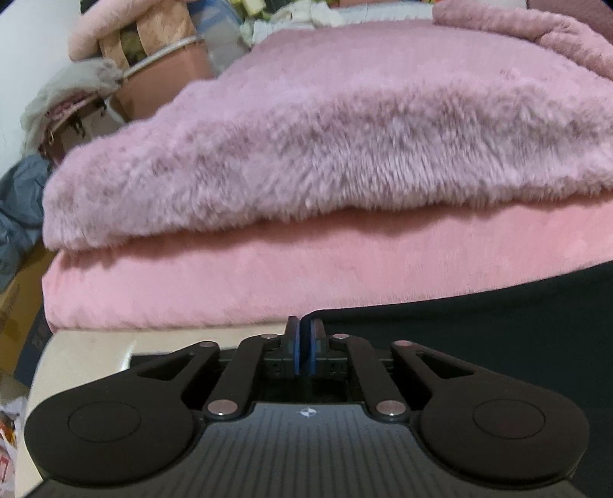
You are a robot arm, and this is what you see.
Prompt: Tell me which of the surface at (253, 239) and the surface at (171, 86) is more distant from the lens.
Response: The surface at (171, 86).

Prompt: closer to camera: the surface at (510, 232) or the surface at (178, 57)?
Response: The surface at (510, 232).

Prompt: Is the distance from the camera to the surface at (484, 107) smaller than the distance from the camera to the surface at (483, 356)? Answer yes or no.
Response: No.

